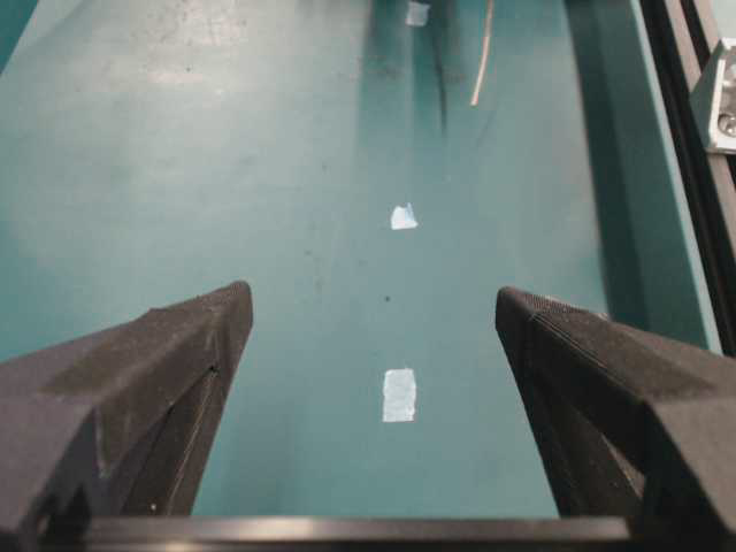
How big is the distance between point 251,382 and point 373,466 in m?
0.047

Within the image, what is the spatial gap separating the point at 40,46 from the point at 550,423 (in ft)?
0.931

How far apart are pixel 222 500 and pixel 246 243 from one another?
0.093m

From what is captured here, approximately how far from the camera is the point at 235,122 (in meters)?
0.298

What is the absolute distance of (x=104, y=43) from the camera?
12.68 inches

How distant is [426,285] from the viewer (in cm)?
25.7

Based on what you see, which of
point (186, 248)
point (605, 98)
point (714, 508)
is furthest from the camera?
point (605, 98)

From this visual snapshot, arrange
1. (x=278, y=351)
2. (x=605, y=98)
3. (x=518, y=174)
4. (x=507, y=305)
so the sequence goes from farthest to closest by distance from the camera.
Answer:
1. (x=605, y=98)
2. (x=518, y=174)
3. (x=278, y=351)
4. (x=507, y=305)

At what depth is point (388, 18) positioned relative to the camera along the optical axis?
34.2 centimetres

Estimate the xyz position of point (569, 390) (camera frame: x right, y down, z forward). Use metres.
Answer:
(0.034, 0.019, 0.118)

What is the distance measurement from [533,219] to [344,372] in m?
0.097

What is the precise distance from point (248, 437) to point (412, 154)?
0.433 ft

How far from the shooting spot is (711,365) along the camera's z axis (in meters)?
0.103

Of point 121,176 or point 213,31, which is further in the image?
point 213,31

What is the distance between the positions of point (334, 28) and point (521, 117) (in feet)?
0.318

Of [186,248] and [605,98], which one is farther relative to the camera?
[605,98]

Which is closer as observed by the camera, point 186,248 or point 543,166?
point 186,248

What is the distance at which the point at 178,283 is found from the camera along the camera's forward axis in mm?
252

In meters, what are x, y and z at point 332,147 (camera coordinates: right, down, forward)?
(-0.009, -0.049, 0.293)

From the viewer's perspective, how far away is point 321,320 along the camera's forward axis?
0.810ft

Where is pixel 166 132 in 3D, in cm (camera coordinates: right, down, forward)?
(-7.6, -5.6, 29.3)

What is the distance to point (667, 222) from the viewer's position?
0.912 ft

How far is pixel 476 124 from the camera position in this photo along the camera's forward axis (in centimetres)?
30.4
